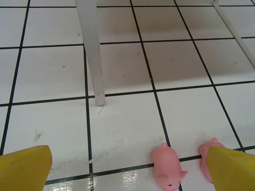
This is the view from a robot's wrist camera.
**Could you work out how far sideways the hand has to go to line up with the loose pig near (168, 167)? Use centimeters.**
The left-right offset of the loose pig near (168, 167) with respect to the end effector is 4.3cm to the right.

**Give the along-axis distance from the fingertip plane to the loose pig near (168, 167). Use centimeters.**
Measured along the approach axis, the fingertips are short of the loose pig near (168, 167) by 4.7cm.

